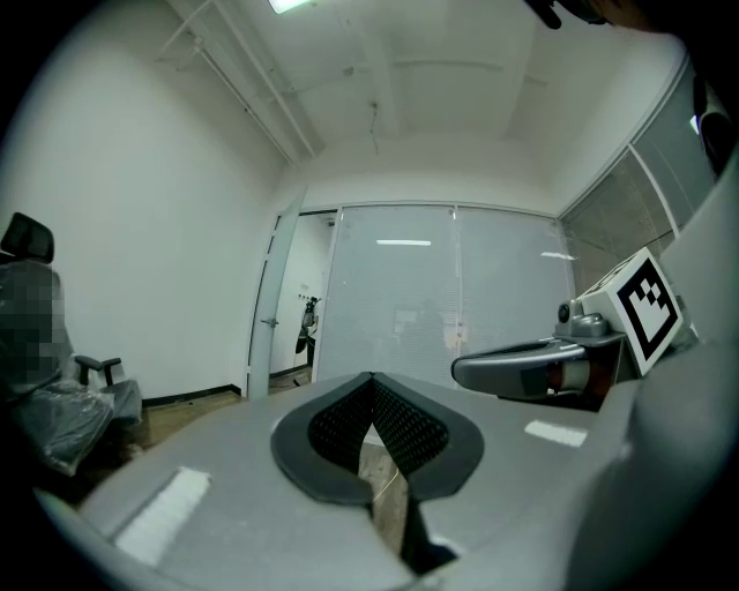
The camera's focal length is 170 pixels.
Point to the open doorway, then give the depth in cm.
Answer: x=303, y=314, 167 centimeters
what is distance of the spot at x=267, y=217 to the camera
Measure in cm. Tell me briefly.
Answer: Around 203 centimeters.
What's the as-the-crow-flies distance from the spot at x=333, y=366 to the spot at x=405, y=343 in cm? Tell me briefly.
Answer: About 69 centimeters, straight-line.
